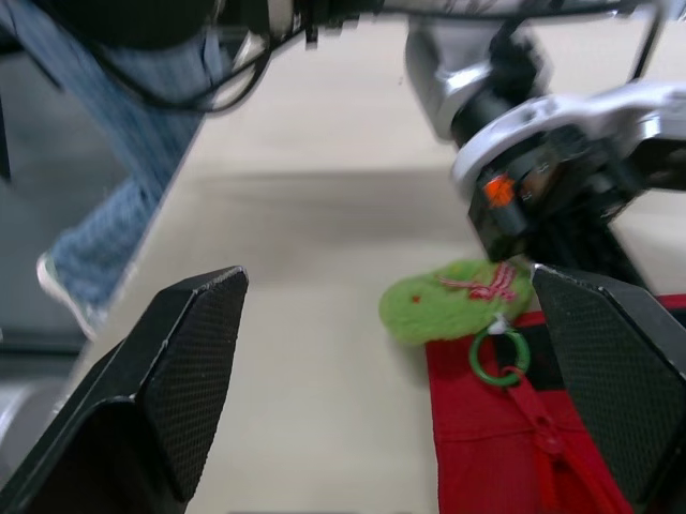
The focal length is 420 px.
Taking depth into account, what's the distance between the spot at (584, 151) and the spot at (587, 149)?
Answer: 0.2 centimeters
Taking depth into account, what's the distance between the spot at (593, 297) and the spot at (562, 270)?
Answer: 1.7 centimeters
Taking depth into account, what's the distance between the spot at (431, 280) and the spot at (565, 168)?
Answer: 7.1 centimeters
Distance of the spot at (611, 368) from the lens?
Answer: 7.1 centimeters
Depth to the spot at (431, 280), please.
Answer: 19.0 centimeters
